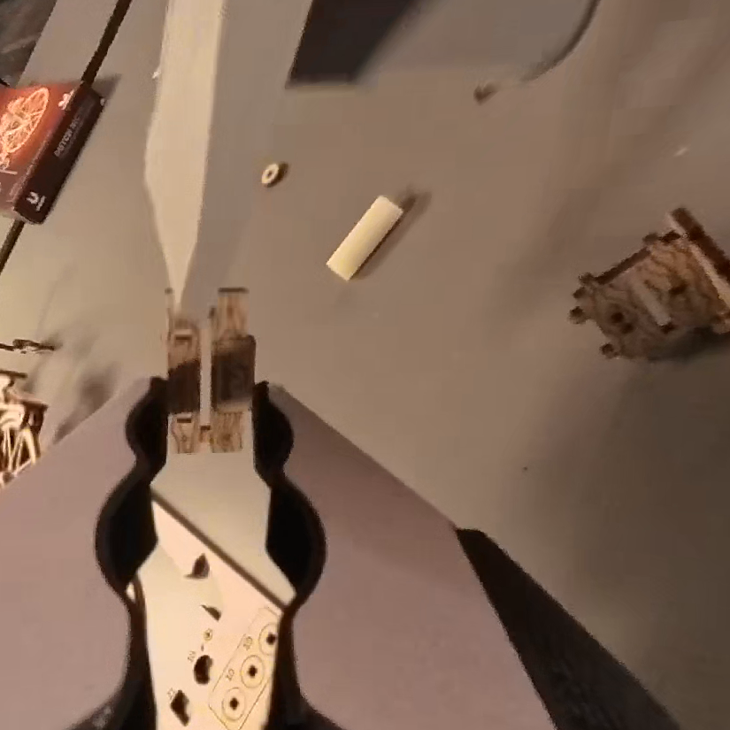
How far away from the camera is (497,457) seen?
190 mm

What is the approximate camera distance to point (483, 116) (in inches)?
9.77

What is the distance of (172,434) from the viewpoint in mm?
144

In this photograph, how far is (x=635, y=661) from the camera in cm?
15.2

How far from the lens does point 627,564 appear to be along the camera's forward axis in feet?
0.53

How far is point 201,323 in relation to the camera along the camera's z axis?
0.14m

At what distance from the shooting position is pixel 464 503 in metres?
0.19

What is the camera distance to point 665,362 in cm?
17.8

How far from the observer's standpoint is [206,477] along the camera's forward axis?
0.824ft
